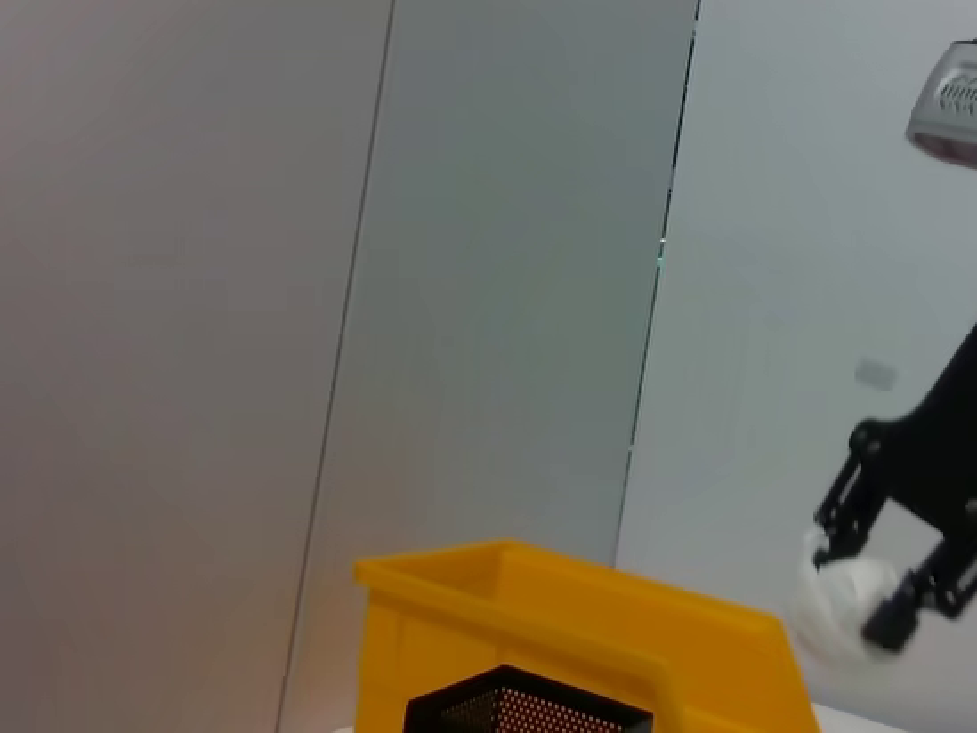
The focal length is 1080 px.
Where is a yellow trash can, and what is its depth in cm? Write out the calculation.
Pixel: (705, 662)
Edges: (365, 636), (785, 636)
Size in pixels = 785 - 365 = 420 px
Actual size ≈ 21.8 cm
Distance = focal length × actual size / size in pixels = 1080 × 21.8 / 420 = 56.1 cm
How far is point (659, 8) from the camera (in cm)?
89.7
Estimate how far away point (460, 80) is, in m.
0.671
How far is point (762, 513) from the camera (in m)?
0.903
